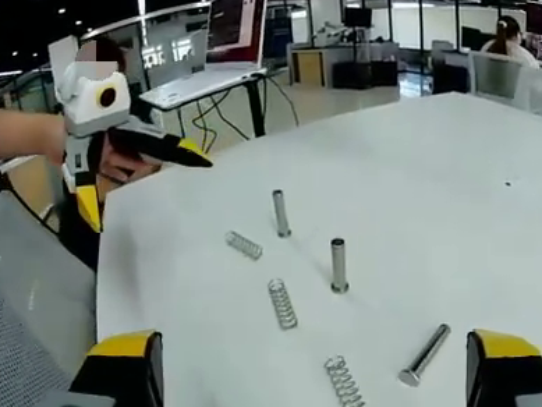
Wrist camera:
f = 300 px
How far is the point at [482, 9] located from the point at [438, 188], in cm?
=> ~531.6 centimetres
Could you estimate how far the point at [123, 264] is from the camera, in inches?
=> ~14.3 inches
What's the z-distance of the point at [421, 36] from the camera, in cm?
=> ~414.5 centimetres
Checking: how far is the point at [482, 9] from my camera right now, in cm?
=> ~315.0 centimetres
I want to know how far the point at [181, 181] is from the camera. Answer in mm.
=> ~572 millimetres
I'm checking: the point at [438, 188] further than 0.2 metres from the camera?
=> yes
